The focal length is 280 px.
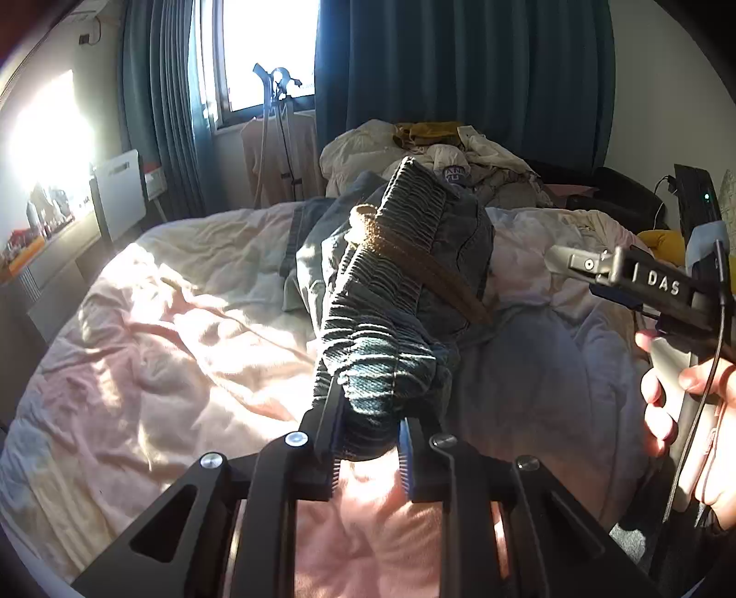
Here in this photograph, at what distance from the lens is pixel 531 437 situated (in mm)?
219

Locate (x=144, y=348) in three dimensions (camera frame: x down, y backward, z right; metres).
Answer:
(0.046, -0.287, -0.295)

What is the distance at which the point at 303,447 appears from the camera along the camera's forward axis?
0.073 meters

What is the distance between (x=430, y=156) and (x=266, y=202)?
893 millimetres

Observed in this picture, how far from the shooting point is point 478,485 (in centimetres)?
5.7

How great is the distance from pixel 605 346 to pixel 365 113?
138.4 centimetres

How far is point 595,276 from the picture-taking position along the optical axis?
0.126 m

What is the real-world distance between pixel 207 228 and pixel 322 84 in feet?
3.508

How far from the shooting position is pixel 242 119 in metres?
1.255

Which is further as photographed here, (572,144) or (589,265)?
(572,144)

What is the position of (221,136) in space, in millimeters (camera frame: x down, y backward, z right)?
(-1026, -1233, -840)

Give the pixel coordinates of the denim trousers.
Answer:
(391, 276)

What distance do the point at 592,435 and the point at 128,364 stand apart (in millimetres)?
546

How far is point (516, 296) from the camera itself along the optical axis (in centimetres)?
35.1

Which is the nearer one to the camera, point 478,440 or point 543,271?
point 478,440

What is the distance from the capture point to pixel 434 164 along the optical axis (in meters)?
0.905

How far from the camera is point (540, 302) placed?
1.101ft

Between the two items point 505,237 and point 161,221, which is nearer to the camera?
point 505,237
